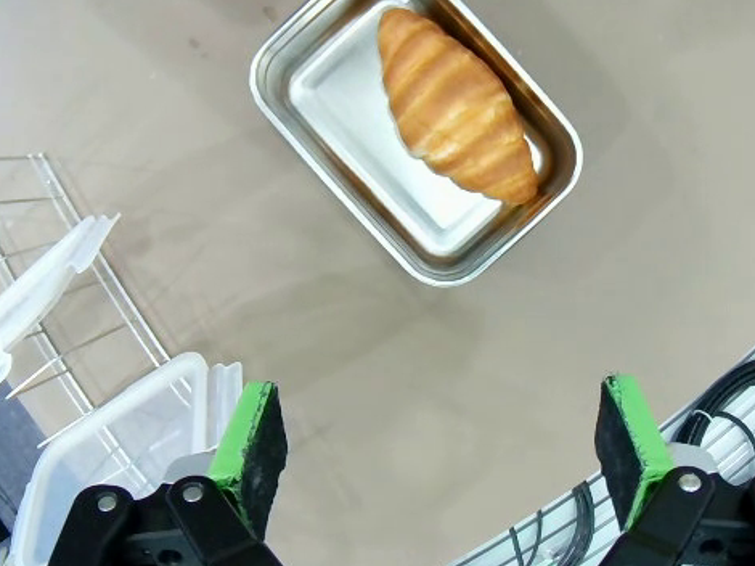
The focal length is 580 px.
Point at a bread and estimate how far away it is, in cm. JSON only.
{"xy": [452, 108], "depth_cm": 33.5}
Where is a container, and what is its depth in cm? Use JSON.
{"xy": [317, 73], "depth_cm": 37.7}
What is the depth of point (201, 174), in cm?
38.5
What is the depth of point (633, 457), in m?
0.10
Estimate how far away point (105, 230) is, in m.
0.30
